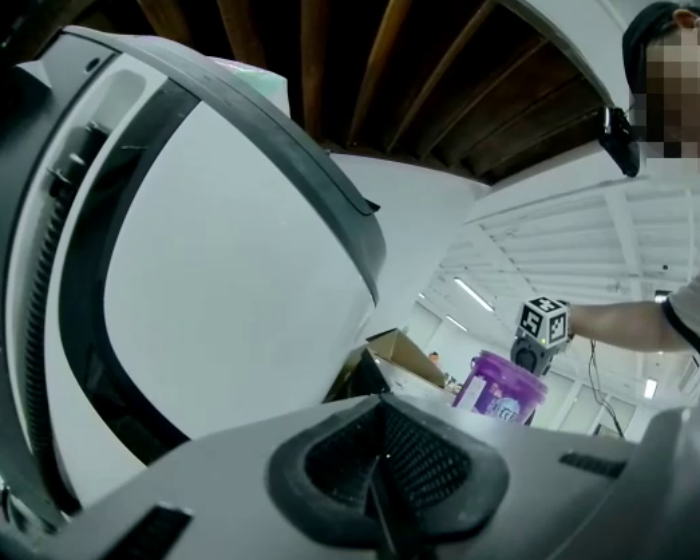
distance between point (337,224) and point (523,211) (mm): 1990
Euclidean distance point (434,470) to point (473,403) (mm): 332
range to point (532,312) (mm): 279
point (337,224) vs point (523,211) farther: point (523,211)
